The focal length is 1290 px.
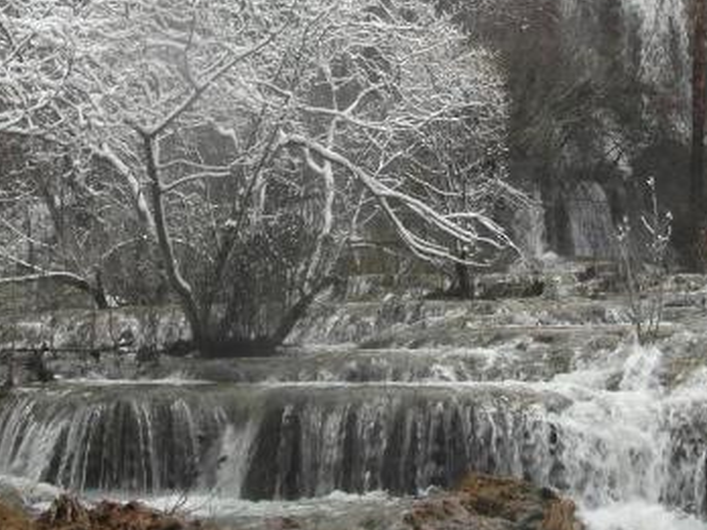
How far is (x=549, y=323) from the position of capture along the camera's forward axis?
1368 cm

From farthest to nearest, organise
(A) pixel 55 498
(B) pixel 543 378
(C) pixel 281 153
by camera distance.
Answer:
1. (C) pixel 281 153
2. (B) pixel 543 378
3. (A) pixel 55 498

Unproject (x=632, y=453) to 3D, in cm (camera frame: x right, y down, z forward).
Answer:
(201, 136, 925)

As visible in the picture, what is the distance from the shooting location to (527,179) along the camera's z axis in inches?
812

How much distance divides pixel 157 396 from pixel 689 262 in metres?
10.7

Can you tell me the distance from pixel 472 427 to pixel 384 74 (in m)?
5.41

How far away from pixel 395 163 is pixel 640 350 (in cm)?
548

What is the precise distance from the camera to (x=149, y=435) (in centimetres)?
1058

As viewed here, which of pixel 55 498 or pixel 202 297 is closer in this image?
pixel 55 498

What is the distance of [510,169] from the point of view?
66.4 ft

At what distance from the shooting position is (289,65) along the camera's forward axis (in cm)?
1290

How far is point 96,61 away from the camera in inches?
499

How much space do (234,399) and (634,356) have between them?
3.43 m

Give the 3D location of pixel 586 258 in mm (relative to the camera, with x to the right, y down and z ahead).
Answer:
(3745, -90, 20591)

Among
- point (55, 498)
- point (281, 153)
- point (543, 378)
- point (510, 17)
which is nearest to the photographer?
point (55, 498)

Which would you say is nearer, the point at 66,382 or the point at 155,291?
the point at 66,382

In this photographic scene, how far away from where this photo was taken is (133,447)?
1060 cm

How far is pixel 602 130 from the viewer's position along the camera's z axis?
70.3 ft

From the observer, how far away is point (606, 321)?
536 inches

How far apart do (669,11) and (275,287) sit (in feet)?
38.8

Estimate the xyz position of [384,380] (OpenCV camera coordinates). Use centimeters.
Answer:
(31, 104, 1197)

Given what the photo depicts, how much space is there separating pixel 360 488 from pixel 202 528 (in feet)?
6.68

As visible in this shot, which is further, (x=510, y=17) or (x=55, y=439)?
(x=510, y=17)
